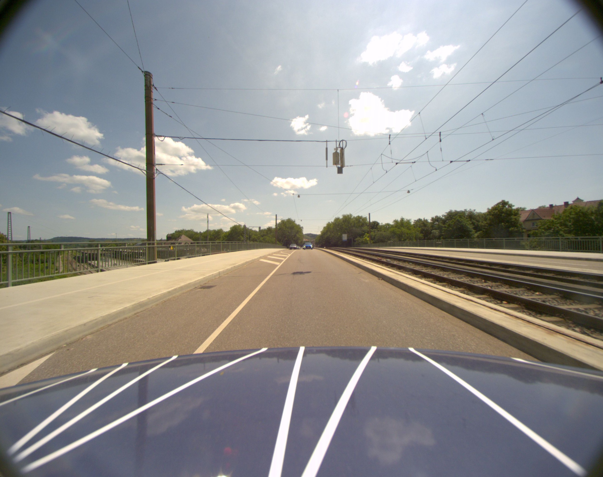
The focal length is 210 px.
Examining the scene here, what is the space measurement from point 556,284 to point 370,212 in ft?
216

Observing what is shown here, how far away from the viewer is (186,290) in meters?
6.77

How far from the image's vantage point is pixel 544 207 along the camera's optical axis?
5404cm

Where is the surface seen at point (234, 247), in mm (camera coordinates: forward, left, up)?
(25243, 8172, -775)

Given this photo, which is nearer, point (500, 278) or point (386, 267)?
point (500, 278)

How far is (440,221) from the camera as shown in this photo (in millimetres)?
72560

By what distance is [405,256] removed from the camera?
49.4ft

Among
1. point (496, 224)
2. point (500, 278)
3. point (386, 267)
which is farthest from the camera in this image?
point (496, 224)

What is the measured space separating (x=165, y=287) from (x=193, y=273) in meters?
2.78

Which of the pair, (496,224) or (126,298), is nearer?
(126,298)

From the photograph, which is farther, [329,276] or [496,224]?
[496,224]

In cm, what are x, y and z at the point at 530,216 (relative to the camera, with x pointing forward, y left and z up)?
(5249, -5635, 594)

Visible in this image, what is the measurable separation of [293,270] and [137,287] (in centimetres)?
657

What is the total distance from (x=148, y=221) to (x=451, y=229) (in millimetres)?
70855

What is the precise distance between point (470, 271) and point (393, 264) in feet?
12.3

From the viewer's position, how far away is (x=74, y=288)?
646cm

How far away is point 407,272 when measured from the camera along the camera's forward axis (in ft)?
28.1

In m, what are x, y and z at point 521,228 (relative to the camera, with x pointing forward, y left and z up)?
(45.86, -47.45, 2.68)

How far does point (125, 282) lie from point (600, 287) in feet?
48.0

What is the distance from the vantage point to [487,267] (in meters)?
9.91

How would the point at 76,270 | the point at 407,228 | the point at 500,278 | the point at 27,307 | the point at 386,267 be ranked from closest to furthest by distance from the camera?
the point at 27,307 → the point at 500,278 → the point at 76,270 → the point at 386,267 → the point at 407,228

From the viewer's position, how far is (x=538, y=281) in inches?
255

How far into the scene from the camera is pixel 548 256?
47.5 ft
